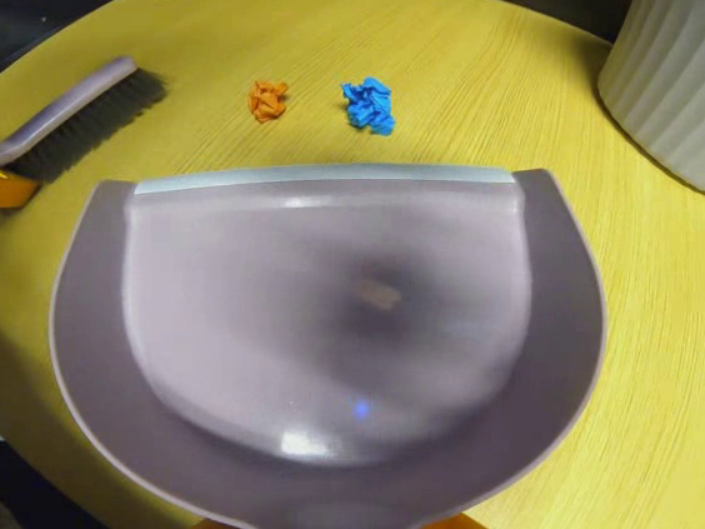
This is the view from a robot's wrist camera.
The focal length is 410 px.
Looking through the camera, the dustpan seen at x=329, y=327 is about 16.7 centimeters away.
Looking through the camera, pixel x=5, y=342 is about 20.1 centimeters away.
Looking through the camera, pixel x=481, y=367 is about 15.8 centimeters away.
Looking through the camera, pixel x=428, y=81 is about 31.3 centimeters away.
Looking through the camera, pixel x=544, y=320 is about 15.6 centimeters away.
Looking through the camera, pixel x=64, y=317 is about 12.7 centimeters away.
